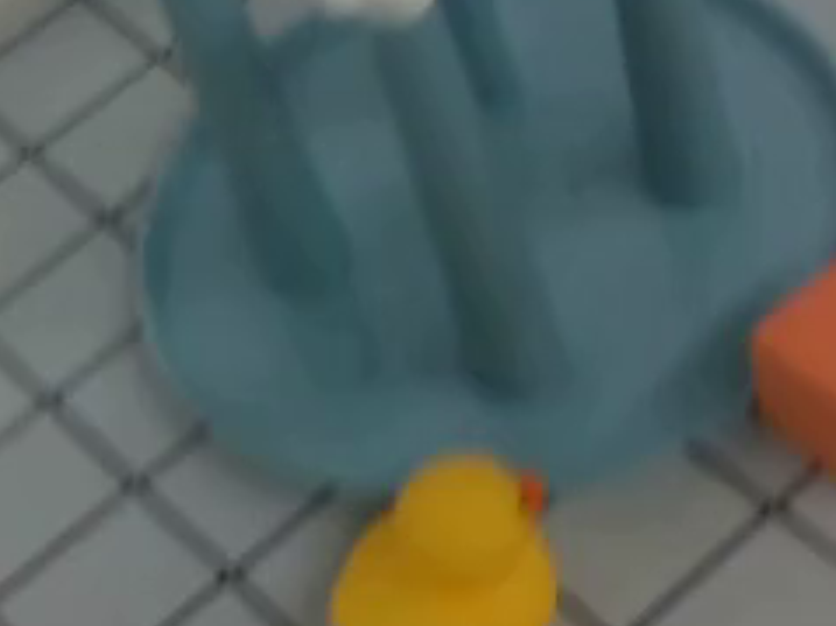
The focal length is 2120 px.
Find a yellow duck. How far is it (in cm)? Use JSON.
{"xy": [445, 599], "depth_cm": 45.5}
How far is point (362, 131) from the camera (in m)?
0.585
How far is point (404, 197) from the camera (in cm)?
56.6
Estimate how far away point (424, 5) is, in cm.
41.8
